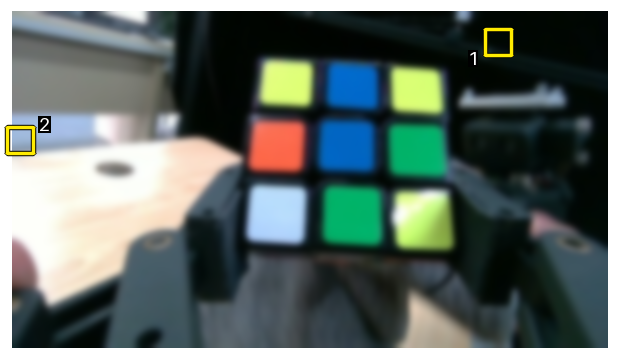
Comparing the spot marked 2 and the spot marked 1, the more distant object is the spot marked 2.
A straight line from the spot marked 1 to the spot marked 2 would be 2.002 m long.
